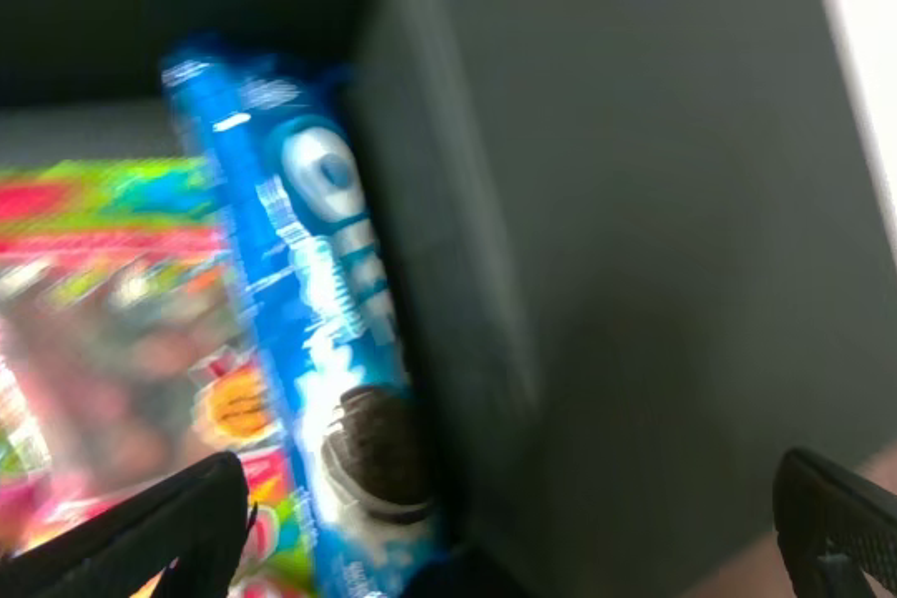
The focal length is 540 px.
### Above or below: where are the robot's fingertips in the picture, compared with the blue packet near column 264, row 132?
below

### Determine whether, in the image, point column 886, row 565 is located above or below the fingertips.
below

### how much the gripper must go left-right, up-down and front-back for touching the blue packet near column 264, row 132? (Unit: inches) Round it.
left by 3 in; up by 2 in; forward by 4 in

